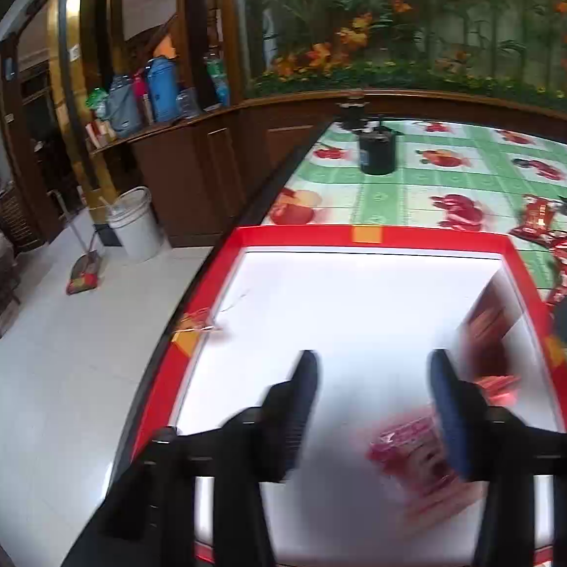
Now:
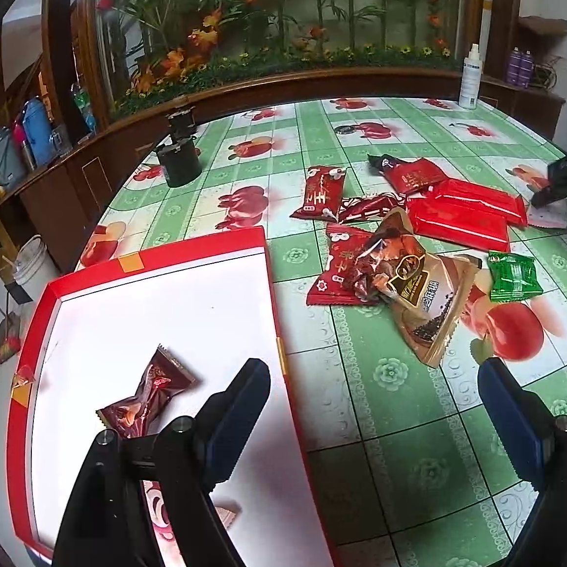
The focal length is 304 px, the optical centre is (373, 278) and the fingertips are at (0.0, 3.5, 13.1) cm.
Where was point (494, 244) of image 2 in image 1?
out of view
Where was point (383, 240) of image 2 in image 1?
out of view
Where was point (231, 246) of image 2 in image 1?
[474, 246]
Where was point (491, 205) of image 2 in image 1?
out of view
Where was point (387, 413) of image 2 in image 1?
out of view
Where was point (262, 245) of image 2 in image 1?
[502, 252]
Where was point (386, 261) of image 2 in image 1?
out of view
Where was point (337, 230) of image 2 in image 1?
[564, 255]
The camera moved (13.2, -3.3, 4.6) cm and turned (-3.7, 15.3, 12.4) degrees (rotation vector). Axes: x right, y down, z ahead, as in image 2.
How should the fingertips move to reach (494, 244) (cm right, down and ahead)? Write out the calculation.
In image 1: out of view, so can't triangulate
Estimated depth ≈ 25.9 cm
Right of the camera ≈ 11.0 cm
Down from the camera ≈ -3.1 cm
From the fingertips = (right, down, depth) - fingertips = (11.0, -3.1, 25.9) - (0.0, 3.5, 13.1) = (11.0, -6.6, 12.8) cm
Between the fingers? no
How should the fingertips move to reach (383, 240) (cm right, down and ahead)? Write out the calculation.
In image 1: out of view, so can't triangulate
Estimated depth ≈ 20.3 cm
Right of the camera = (x - centre x) × depth / focal length = (383 - 373) × 20.3 / 304 = 0.7 cm
Down from the camera = (y - centre y) × depth / focal length = (240 - 278) × 20.3 / 304 = -2.5 cm
From the fingertips = (right, down, depth) - fingertips = (0.7, -2.5, 20.3) - (0.0, 3.5, 13.1) = (0.7, -6.0, 7.2) cm
Between the fingers? no
